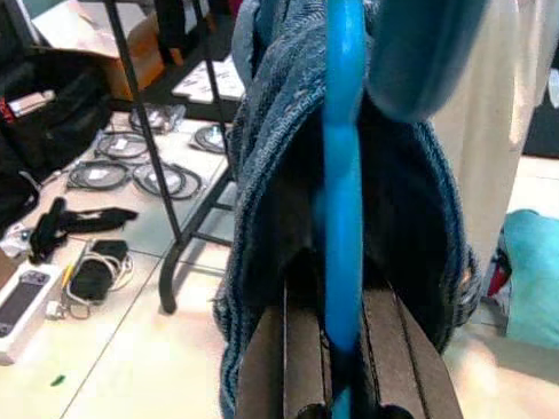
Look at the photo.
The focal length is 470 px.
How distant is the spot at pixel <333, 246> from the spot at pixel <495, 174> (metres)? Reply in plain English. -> Taking depth into account, the spot at pixel <495, 174> and the spot at pixel <333, 246> are 0.725 m apart.
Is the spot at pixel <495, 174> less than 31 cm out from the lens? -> no
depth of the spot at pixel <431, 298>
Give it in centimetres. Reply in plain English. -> The spot at pixel <431, 298> appears at a camera distance of 10.5 cm.
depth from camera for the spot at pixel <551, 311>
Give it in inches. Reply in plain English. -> The z-distance from the camera to the spot at pixel <551, 311> is 34.9 in.
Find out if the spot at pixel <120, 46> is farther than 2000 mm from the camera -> no
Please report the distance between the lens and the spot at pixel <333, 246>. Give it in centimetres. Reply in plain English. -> The spot at pixel <333, 246> lies at roughly 7.4 cm from the camera.
